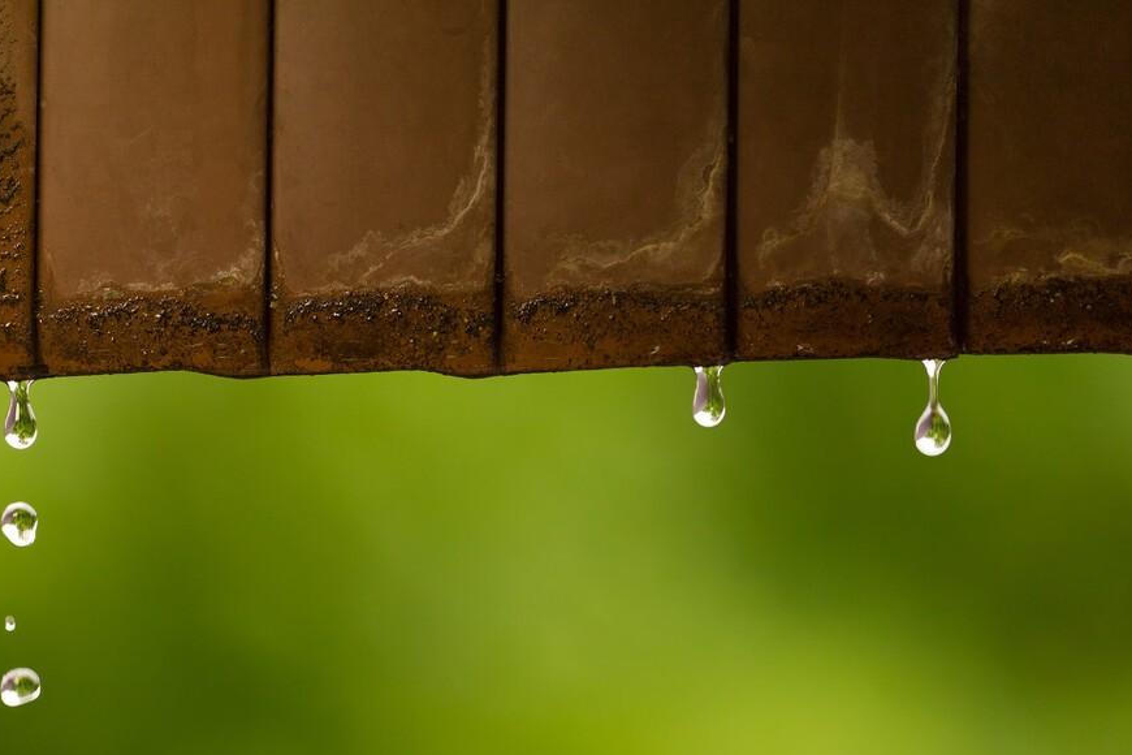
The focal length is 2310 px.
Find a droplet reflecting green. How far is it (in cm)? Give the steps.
Pixel: (933, 415)
Edges: (932, 454), (933, 359)
Size in pixels = √((933 - 932)² + (454 - 359)²) = 95 px
Actual size ≈ 1.2 cm
Depth = focal length · actual size / size in pixels = 2310 · 1.2 / 95 = 29.2 cm
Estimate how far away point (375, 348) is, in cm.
27.0
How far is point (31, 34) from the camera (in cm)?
27.5
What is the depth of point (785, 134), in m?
0.264
